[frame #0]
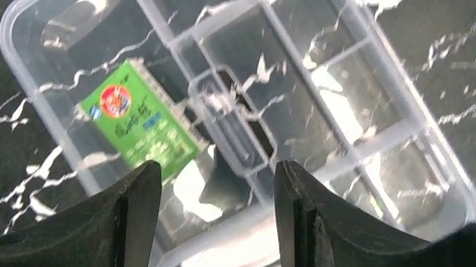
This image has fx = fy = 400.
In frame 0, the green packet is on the left.
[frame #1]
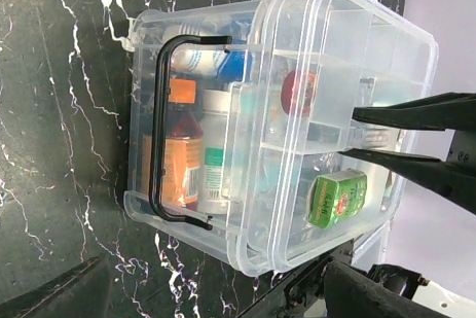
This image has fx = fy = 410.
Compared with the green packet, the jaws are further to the left in the image.
